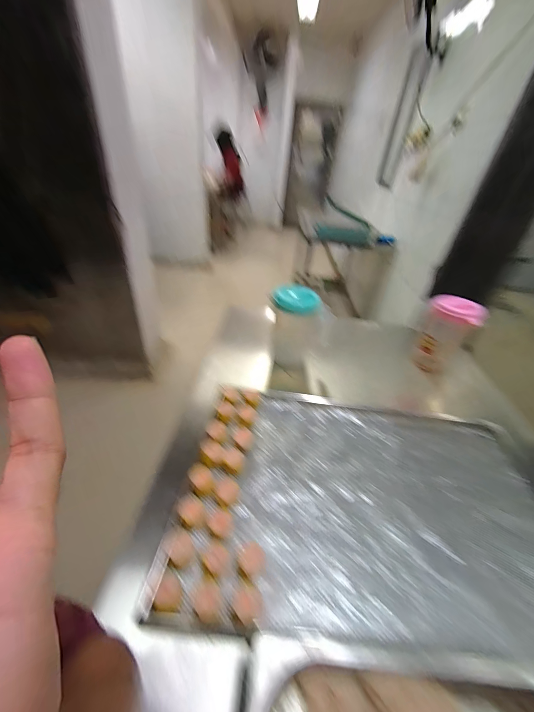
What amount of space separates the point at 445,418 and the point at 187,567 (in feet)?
1.923

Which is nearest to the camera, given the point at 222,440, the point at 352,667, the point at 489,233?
the point at 352,667

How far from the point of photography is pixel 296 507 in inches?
16.85

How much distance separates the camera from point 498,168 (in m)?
1.854

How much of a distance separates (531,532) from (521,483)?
0.099 m

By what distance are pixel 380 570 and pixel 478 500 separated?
0.241m

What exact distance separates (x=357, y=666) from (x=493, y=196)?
2.567 meters

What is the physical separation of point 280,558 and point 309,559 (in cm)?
4.2

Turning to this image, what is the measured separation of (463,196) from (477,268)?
20.34 inches

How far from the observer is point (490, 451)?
1.795 ft

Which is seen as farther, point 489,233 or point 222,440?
point 489,233

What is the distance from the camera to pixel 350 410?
0.609 metres

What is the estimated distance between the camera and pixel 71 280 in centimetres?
200.7

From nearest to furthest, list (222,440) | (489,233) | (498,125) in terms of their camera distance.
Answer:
1. (222,440)
2. (498,125)
3. (489,233)

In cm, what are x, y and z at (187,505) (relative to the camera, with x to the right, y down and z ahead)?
(-11.8, 22.9, 39.3)

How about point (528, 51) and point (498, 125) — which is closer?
point (528, 51)

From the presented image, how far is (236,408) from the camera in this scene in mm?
578

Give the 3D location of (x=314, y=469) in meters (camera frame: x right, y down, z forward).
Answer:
(0.089, 0.218, 0.494)

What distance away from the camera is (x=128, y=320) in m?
2.123

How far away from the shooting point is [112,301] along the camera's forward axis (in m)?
2.093

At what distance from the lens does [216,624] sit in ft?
0.936

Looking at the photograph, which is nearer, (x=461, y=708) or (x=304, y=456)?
(x=461, y=708)

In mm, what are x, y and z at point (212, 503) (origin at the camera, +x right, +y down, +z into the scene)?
(-83, 229, 398)
